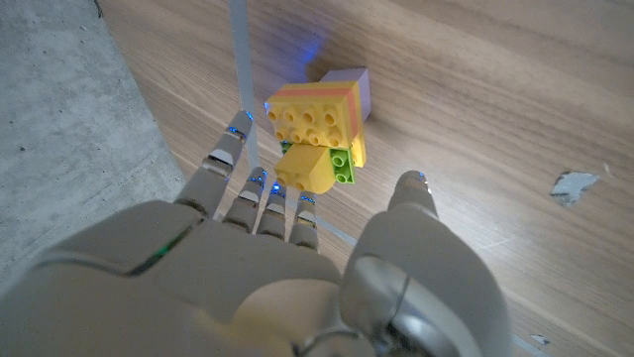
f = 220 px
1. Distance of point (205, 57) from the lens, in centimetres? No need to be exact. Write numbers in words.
twenty-three centimetres
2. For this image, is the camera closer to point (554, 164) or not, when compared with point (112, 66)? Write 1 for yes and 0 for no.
1
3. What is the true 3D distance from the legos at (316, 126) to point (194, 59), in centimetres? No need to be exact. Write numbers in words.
nineteen centimetres
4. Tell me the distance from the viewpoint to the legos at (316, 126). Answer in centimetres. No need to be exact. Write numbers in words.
fifteen centimetres
